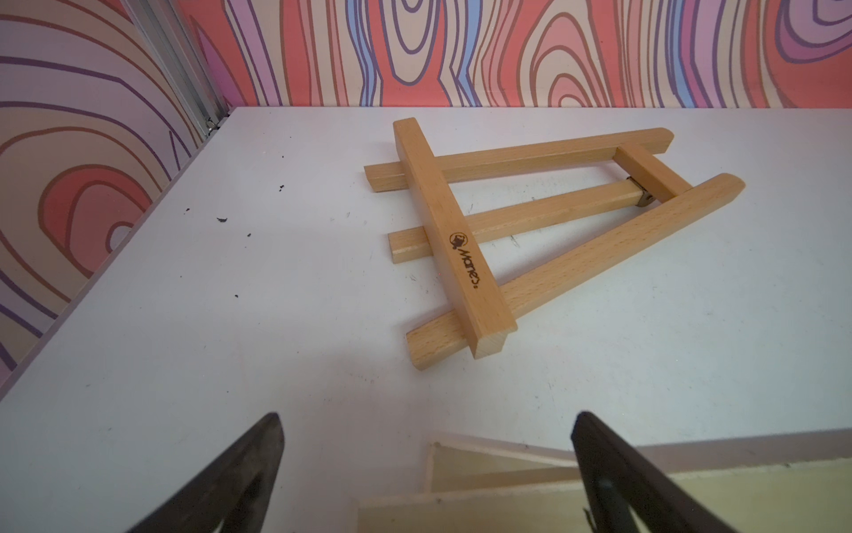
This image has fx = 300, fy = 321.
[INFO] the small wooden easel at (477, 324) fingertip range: 0.057 m
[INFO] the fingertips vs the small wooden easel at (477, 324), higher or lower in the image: lower
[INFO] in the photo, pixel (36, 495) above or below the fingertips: below
